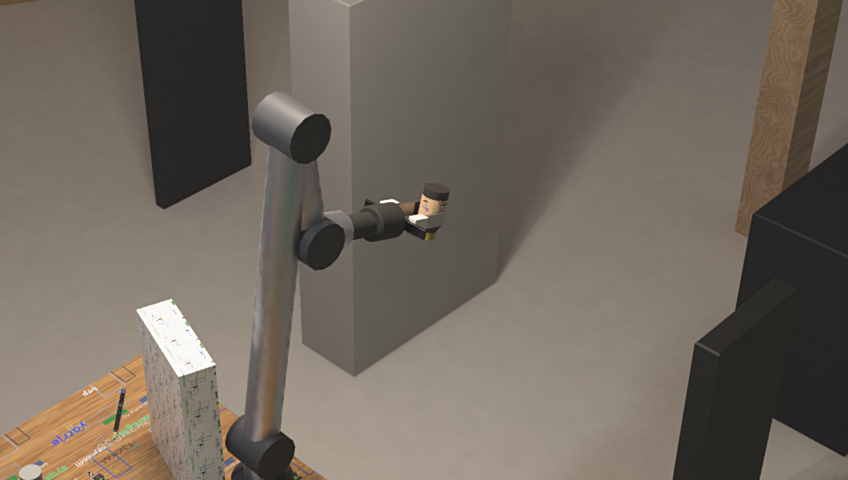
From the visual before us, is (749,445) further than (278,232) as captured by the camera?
Yes

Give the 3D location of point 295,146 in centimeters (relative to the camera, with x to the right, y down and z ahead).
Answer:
(-18.0, -13.1, 203.4)

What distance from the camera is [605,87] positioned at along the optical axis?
4.892 m

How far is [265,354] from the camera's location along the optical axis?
7.306 feet

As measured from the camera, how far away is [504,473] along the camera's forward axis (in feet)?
11.137

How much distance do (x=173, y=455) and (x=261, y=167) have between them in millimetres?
2146

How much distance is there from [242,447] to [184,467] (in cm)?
10.4

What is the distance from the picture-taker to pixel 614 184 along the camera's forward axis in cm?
440.7

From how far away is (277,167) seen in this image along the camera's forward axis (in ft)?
6.812

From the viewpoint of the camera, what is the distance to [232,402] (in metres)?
3.578

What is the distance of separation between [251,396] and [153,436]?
0.299 metres

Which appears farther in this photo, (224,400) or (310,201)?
(224,400)

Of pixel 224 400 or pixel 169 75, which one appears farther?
pixel 169 75

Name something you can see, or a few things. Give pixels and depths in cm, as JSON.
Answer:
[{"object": "bottle", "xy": [433, 203], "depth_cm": 238.0}]

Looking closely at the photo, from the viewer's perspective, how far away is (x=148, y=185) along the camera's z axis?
4.357 m

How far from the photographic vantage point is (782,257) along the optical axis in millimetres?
3326

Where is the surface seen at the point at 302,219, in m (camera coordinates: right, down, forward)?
(-0.179, -0.030, 2.139)

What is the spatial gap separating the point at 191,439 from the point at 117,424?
0.284 m
